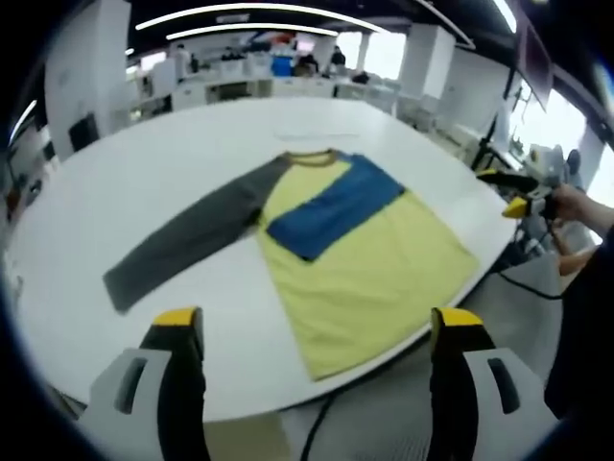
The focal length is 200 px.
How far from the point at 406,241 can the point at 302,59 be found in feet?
16.425

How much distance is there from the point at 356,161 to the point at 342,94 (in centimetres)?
302.3

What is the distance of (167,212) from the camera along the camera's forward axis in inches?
11.84

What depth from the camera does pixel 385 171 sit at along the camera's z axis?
47.0 cm

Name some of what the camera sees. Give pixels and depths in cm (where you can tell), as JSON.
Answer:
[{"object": "blue sleeve", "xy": [336, 202], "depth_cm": 37.2}, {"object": "long-sleeved shirt", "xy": [369, 264], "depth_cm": 28.7}, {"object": "cable", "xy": [534, 291]}, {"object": "round white table", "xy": [143, 193], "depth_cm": 32.5}]

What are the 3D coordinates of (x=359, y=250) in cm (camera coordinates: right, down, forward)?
(6.7, 3.9, 30.4)

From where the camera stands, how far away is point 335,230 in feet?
1.060

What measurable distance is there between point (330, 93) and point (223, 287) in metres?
2.721

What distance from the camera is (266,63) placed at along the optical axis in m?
1.803

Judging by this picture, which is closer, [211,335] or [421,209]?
[211,335]

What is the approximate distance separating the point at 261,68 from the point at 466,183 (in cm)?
241.3

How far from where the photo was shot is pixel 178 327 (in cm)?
6.8

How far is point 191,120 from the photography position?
64.3cm

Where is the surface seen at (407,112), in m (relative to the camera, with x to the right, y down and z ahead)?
(1.606, -1.956, 2.925)

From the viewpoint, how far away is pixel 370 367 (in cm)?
18.6

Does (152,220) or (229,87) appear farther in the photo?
(229,87)

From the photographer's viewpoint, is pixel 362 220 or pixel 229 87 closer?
pixel 362 220

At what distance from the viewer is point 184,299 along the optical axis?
0.209m
